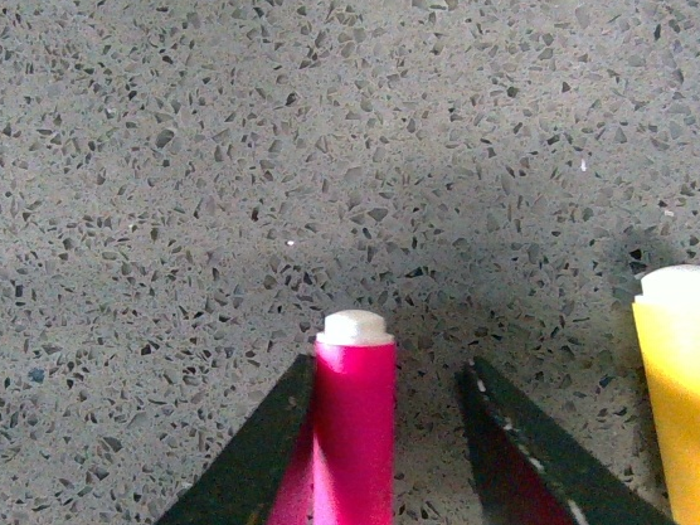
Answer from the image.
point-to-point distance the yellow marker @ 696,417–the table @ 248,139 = 10.3 cm
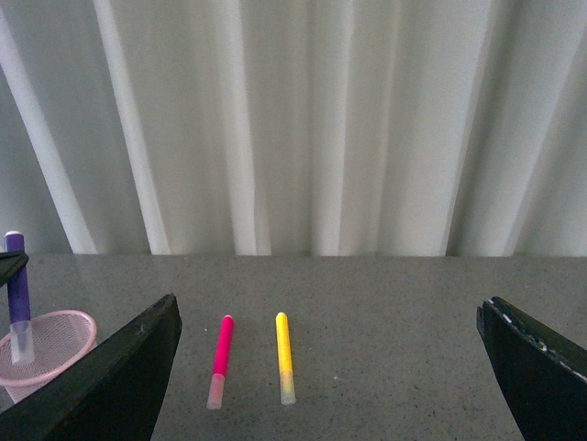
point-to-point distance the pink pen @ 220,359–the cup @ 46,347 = 18.4 cm
